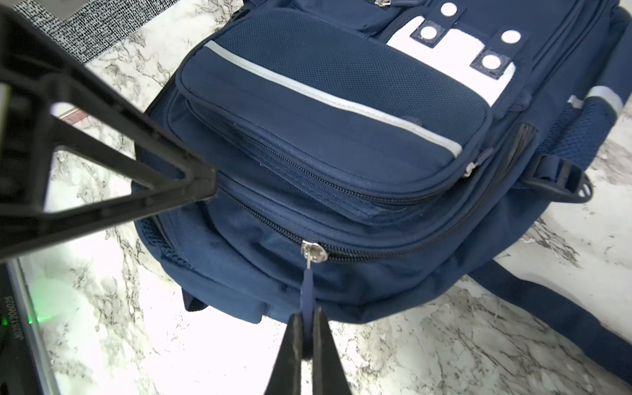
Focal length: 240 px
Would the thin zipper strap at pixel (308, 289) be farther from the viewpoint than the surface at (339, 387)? yes
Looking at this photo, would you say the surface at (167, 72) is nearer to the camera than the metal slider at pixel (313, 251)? no
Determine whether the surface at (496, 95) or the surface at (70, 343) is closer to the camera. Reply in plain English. That would be the surface at (496, 95).
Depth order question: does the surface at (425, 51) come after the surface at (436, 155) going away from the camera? yes
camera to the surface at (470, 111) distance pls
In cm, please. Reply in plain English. That's 15.1 cm.
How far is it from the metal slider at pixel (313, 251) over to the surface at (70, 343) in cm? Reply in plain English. 25.0 cm or so.
